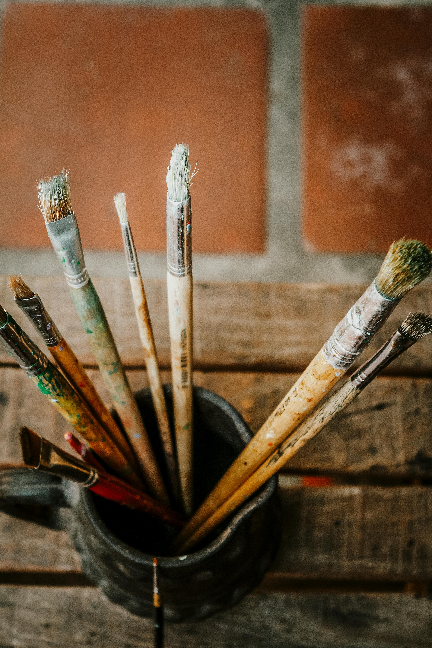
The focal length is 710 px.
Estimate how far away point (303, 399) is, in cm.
37.2
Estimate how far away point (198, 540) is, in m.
0.439
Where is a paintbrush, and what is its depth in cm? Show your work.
Position in the image: (182, 310)
Opposite edges: (177, 146), (187, 512)
Span in pixels = sqrt((187 - 177)^2 + (512 - 146)^2) = 366 px
Actual span: about 19.7 cm
Distance = focal length * actual span / span in pixels = 710 * 19.7 / 366 = 38.2 cm
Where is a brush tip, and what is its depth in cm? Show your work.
Position in the image: (179, 173)
Opposite edges: (177, 201), (182, 143)
Span in pixels = sqrt((182 - 177)^2 + (201 - 143)^2) = 58 px
Actual span: about 2.9 cm
Distance = focal length * actual span / span in pixels = 710 * 2.9 / 58 = 35.5 cm
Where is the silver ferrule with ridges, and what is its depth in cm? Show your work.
Position in the image: (357, 328)
Opposite edges: (330, 364), (381, 295)
Span in pixels = sqrt((381 - 330)^2 + (364 - 295)^2) = 86 px
Actual span: about 4.2 cm
Distance = focal length * actual span / span in pixels = 710 * 4.2 / 86 = 34.7 cm
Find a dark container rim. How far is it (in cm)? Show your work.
Position in the image: (221, 536)
Opposite edges: (126, 558), (250, 437)
Span in pixels = sqrt((250 - 126)^2 + (558 - 437)^2) = 173 px
Actual span: about 9.7 cm
Distance = focal length * actual span / span in pixels = 710 * 9.7 / 173 = 39.8 cm
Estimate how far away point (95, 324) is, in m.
0.384
